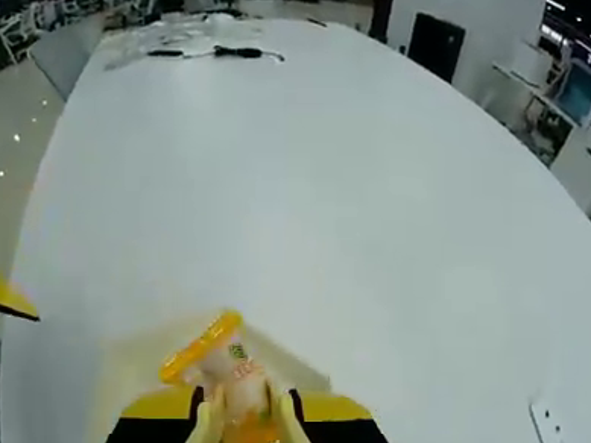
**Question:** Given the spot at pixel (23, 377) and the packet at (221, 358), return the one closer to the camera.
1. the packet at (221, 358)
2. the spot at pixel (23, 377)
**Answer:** 1

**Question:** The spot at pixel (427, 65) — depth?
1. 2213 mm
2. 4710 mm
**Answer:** 1

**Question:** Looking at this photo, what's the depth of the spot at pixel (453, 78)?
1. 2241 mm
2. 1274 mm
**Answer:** 1

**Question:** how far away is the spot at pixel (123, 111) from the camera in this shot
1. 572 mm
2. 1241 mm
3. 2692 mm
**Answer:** 1

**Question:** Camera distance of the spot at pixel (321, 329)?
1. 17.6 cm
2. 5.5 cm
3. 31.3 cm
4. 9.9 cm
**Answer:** 3

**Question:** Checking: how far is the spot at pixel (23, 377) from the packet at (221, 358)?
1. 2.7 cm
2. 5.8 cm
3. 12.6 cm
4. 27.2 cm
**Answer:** 4

